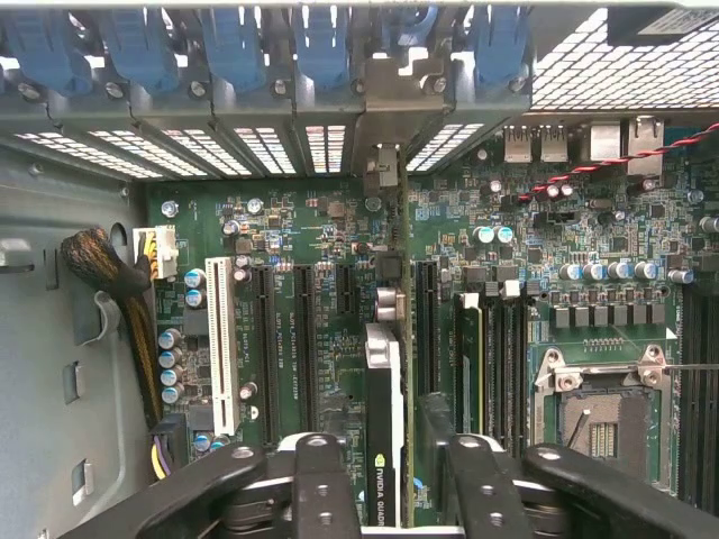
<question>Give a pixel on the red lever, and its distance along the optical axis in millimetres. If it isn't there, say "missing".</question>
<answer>missing</answer>
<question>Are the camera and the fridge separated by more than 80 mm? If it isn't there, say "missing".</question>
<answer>missing</answer>
